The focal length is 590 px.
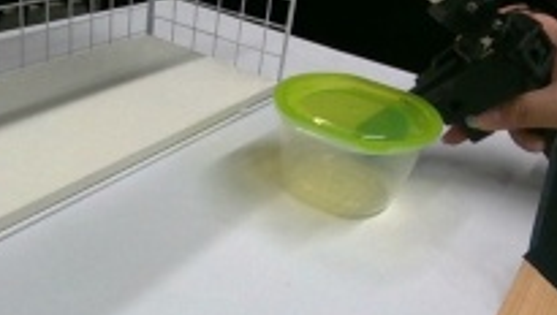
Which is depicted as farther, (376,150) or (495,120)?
(495,120)

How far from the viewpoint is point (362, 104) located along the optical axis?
1.371 feet

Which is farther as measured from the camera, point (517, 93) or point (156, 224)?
point (517, 93)

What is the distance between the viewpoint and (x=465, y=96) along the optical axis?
40.0cm

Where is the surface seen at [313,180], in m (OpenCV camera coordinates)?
(0.021, 0.014, 0.383)

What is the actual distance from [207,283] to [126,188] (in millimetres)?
95

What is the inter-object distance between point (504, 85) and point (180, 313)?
249 mm

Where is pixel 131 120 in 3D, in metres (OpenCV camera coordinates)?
(-0.107, -0.027, 0.416)

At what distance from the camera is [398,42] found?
2.648 ft

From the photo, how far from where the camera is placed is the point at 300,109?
15.47 inches

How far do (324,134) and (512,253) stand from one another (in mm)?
135

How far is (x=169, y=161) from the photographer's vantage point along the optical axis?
40.3 centimetres

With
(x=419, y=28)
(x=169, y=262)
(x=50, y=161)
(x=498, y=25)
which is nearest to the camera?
(x=169, y=262)

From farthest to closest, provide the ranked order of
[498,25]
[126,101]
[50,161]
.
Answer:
[126,101] > [498,25] > [50,161]

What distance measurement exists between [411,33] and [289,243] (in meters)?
0.523

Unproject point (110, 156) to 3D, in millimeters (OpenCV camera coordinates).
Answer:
(-109, -1, 370)

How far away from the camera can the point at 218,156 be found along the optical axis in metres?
0.423

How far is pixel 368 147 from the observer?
1.170 ft

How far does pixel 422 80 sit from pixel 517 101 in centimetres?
6.6

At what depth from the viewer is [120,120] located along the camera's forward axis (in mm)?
413

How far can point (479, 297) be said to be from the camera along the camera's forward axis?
0.341m

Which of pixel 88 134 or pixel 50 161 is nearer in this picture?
pixel 50 161

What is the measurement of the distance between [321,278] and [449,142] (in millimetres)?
177
